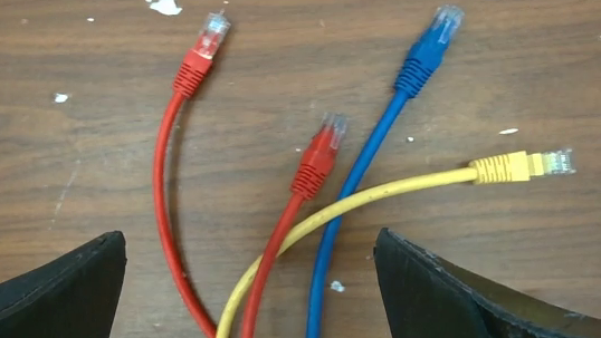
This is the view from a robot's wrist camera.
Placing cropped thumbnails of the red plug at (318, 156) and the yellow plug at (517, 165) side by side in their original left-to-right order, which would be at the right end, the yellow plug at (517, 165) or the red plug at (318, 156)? the yellow plug
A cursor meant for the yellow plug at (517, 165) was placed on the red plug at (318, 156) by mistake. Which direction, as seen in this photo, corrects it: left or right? right
